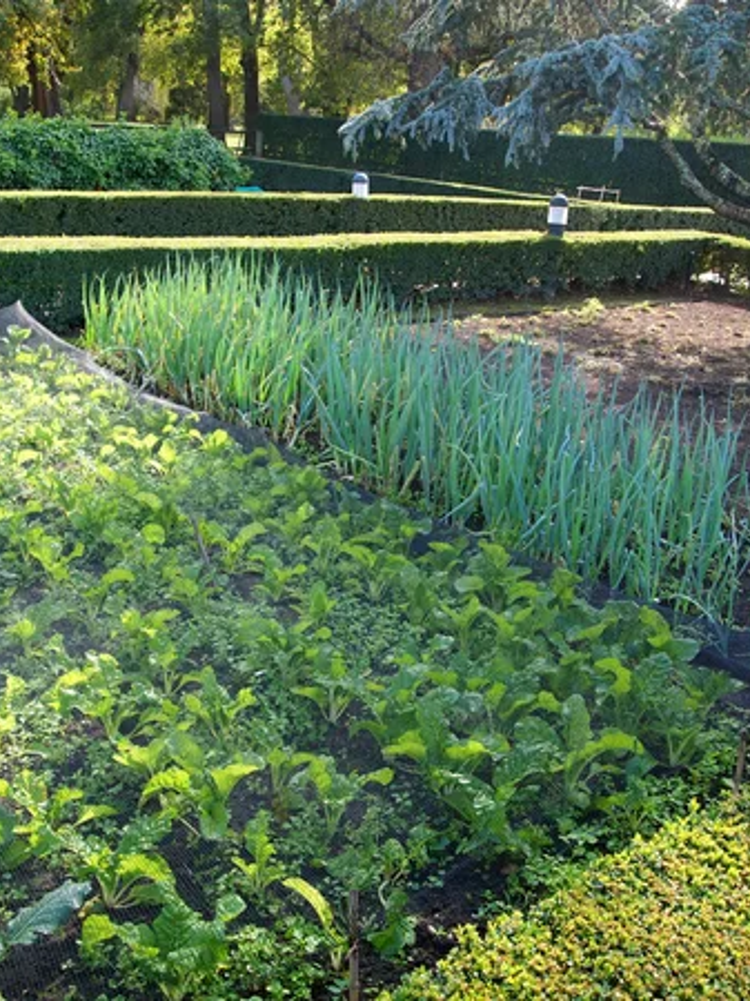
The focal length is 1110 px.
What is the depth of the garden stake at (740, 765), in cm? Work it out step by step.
Edges: (745, 732), (735, 790)
Real size ≈ 14.4 cm
Size in pixels = sqrt((745 - 735)^2 + (790 - 732)^2) = 59 px
Depth = focal length * real size / size in pixels = 1110 * 14.4 / 59 = 270.9 cm
